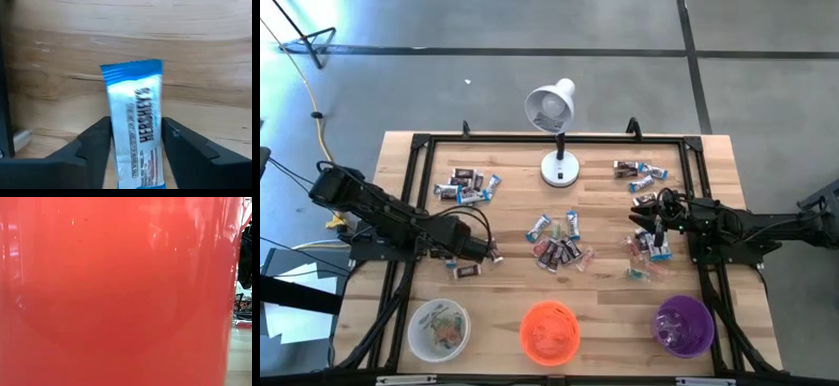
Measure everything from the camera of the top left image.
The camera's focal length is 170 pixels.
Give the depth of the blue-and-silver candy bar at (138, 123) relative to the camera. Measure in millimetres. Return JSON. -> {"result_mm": 89}
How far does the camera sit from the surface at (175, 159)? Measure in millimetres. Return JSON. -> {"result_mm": 88}
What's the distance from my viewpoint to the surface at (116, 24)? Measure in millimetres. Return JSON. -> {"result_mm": 99}
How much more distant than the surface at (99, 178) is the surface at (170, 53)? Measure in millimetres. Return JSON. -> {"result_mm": 22}
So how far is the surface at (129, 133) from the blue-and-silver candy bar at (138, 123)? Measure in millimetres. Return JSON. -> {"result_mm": 7}
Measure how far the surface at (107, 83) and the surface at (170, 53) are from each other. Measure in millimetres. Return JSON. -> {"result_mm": 40}
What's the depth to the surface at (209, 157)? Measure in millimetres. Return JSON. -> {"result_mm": 60}
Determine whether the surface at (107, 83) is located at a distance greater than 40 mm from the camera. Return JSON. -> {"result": true}
